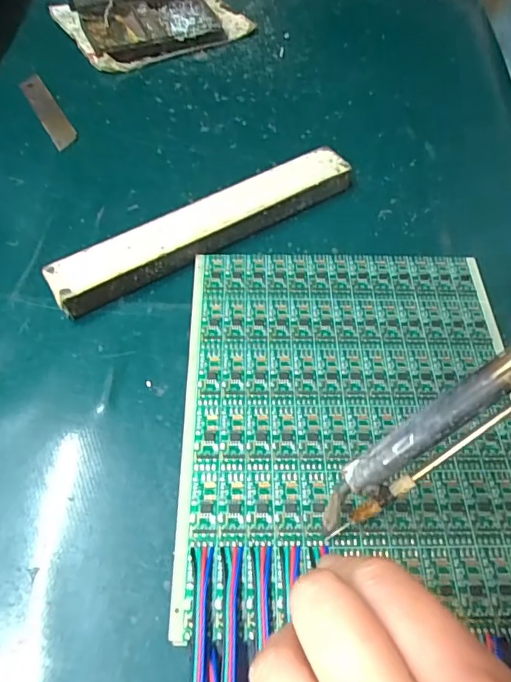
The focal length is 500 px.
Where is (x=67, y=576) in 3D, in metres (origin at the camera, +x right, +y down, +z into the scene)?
(-0.076, 0.095, 0.201)

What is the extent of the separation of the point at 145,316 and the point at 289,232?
0.350 ft

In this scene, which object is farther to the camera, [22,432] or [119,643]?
[22,432]

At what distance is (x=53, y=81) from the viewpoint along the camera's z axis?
390mm

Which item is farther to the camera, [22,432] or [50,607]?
[22,432]

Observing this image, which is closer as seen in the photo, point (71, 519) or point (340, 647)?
point (340, 647)

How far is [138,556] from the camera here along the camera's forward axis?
206 millimetres

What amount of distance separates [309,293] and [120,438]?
0.418 ft

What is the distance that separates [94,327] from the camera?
269 mm

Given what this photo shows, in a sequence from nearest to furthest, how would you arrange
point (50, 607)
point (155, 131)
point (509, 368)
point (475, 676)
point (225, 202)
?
point (475, 676), point (509, 368), point (50, 607), point (225, 202), point (155, 131)

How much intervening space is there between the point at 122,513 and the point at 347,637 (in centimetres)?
12.0

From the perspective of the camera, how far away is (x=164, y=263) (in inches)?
11.17

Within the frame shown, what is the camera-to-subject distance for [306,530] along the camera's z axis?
0.691 feet

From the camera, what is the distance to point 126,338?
10.47 inches

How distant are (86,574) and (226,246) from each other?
18.9 centimetres

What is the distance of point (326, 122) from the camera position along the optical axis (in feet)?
1.25

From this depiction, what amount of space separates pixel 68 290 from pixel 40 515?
0.366 feet

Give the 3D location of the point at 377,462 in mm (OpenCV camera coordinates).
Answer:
(45, 45, 183)

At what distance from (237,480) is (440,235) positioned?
20.6cm

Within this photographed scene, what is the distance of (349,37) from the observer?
1.469 ft

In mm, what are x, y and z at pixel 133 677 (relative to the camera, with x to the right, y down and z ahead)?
(-45, 124, 183)

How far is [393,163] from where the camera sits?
356mm

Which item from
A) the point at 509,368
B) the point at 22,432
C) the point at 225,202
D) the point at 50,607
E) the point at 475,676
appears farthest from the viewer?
the point at 225,202
